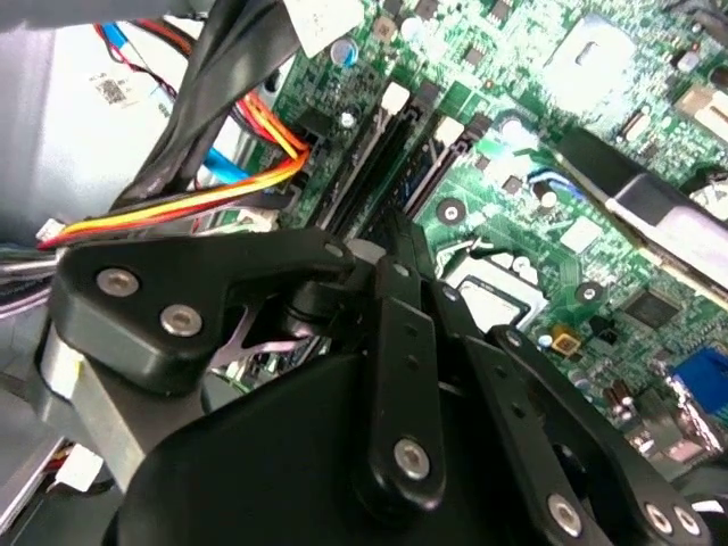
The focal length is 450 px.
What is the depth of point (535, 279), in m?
0.20
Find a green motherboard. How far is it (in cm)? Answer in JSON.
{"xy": [494, 59], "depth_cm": 15.3}
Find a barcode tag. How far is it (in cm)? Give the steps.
Position in the image: (80, 471)
Endpoints: (64, 460), (95, 479)
Apparent span = √((95 - 64)² + (479 - 460)²) = 36 px
Physical span ≈ 1.3 cm
Distance from the camera = focal length · physical span / apparent span = 450 · 1.3 / 36 = 16.2 cm
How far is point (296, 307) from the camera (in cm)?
10.9
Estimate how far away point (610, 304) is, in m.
0.20
